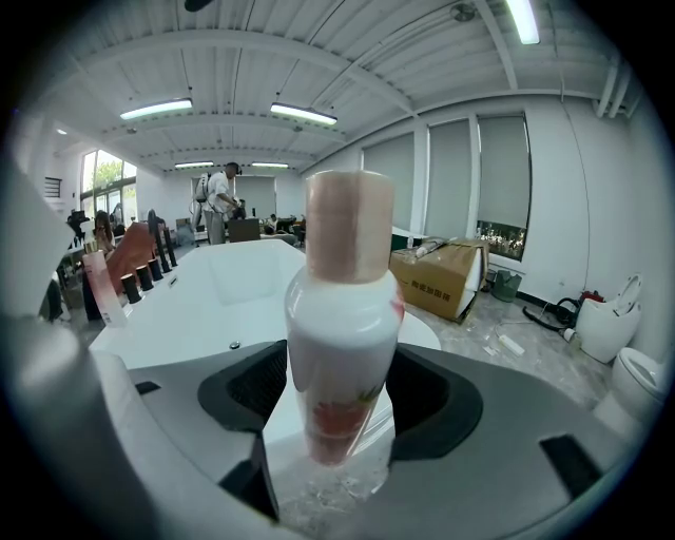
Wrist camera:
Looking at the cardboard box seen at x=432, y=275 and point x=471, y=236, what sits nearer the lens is the cardboard box seen at x=432, y=275.
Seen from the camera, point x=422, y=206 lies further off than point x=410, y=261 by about 1.15 m.
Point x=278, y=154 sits 4.31 m from the camera.
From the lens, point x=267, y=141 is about 3.53 m away.
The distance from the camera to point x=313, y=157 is 4.83 m.
